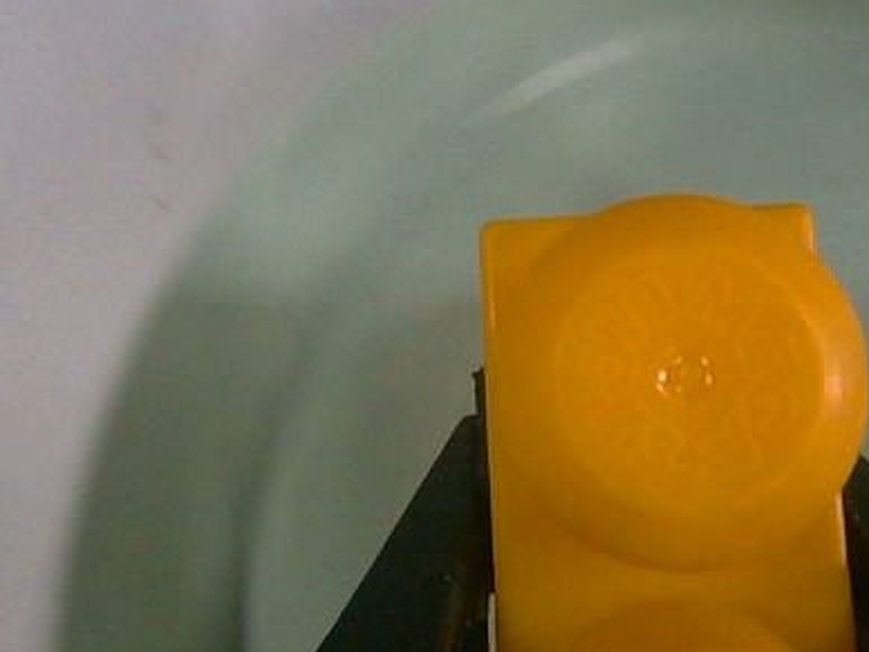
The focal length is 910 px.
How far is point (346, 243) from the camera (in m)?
0.13
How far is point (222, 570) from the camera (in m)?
0.12
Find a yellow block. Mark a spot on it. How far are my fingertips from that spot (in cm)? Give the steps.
Where the fingertips would meet: at (636, 452), depth ≈ 10.0 cm
Yellow block: at (679, 382), depth ≈ 6.8 cm
Forward = object depth − fingertip depth = 6.8 − 10.0 = -3.2 cm
Right of the fingertips ≈ 0.1 cm
Down from the fingertips ≈ -1.2 cm
Total distance = √(forward² + right² + down²) = √((-3.2)² + 0.1² + (-1.2)²) = 3.4 cm
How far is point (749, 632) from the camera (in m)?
0.07
